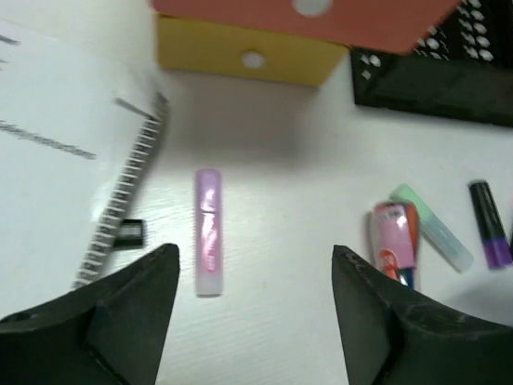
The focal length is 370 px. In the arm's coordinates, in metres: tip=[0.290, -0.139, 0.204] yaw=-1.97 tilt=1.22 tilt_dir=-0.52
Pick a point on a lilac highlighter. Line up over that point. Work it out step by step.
Lilac highlighter: pixel (207, 229)
Going straight down, the gripper lands at: (197, 295)
Offset right in the image ≈ 0.005 m
Offset up in the image ≈ 0.058 m
Image right, in the arm's axes = (cos(yaw), sin(yaw)) = (cos(-1.97), sin(-1.97)) = (-0.389, -0.921)
Image up, in the arm's axes = (-sin(yaw), cos(yaw)) = (0.921, -0.389)
Move = offset right × image right + offset up × image up = 0.005 × (-0.389, -0.921) + 0.058 × (0.921, -0.389) = (0.051, -0.027) m
Goal = tip + move = (0.290, -0.139) + (0.051, -0.027) = (0.341, -0.166) m
Length of the move = √(0.051² + (-0.027)²) = 0.058 m
Lined up before the move (within 0.02 m)? 0.058 ≥ 0.02, so no
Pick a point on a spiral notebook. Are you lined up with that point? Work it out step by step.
Spiral notebook: pixel (52, 171)
Going straight down, the gripper lands at: (197, 295)
Offset right in the image ≈ -0.127 m
Offset up in the image ≈ 0.093 m
Image right, in the arm's axes = (cos(yaw), sin(yaw)) = (cos(-1.97), sin(-1.97)) = (-0.389, -0.921)
Image up, in the arm's axes = (-sin(yaw), cos(yaw)) = (0.921, -0.389)
Move = offset right × image right + offset up × image up = -0.127 × (-0.389, -0.921) + 0.093 × (0.921, -0.389) = (0.135, 0.081) m
Goal = tip + move = (0.290, -0.139) + (0.135, 0.081) = (0.425, -0.058) m
Length of the move = √(0.135² + 0.081²) = 0.157 m
Lined up (within 0.02 m)? 0.157 ≥ 0.02, so no
